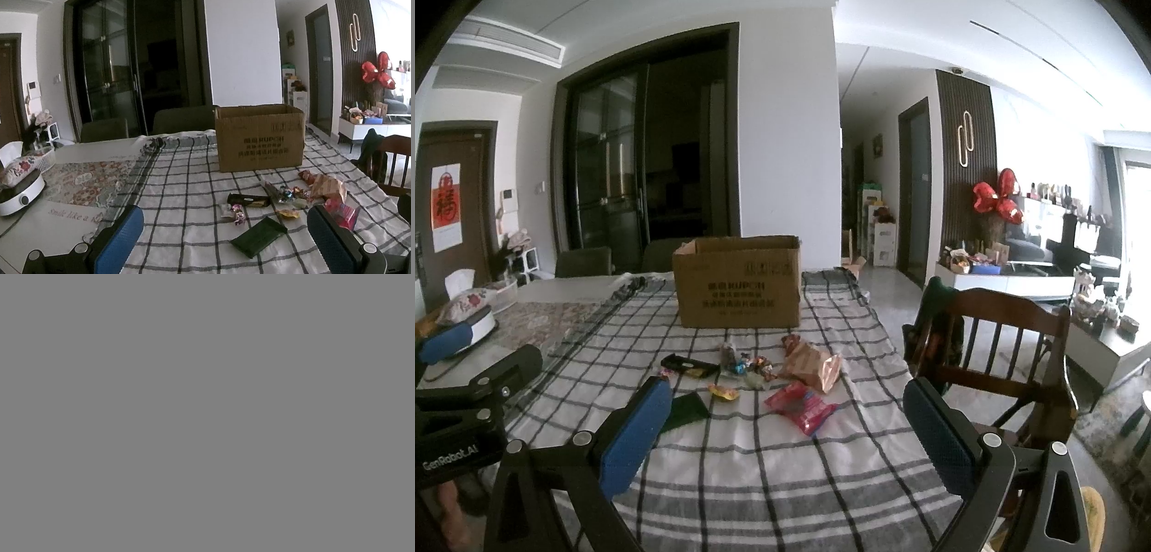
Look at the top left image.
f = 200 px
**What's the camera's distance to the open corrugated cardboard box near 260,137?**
48.9 centimeters.

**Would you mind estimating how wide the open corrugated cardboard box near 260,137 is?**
22.9 centimeters.

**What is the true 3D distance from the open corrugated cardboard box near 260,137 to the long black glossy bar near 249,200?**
17.1 centimeters.

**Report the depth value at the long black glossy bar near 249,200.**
38.7 centimeters.

